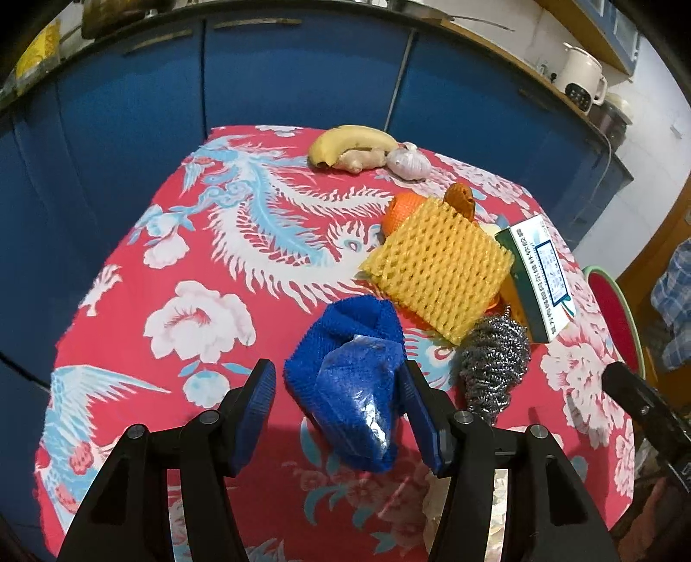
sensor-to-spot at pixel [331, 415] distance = 4.2 inches
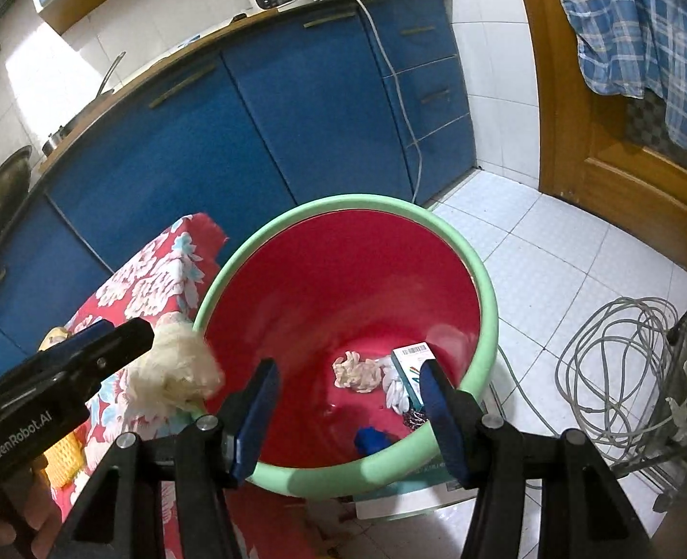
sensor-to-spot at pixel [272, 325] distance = 12.6 inches
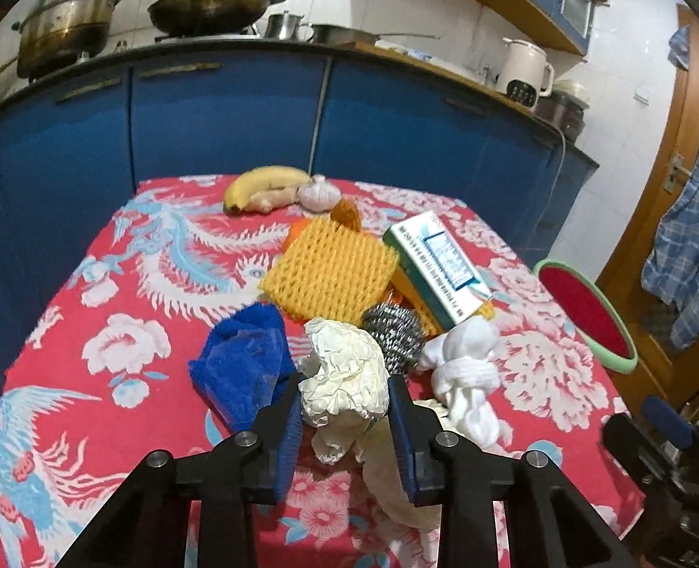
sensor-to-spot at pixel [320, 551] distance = 3.9 inches
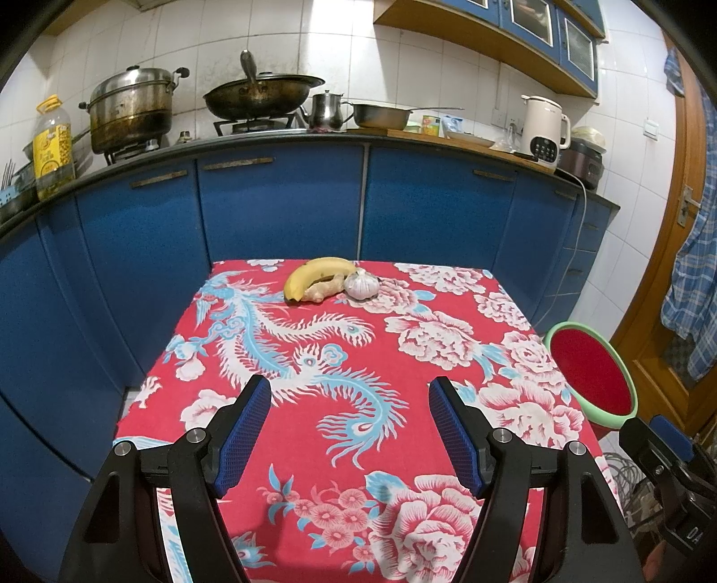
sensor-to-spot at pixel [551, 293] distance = 39.8 inches
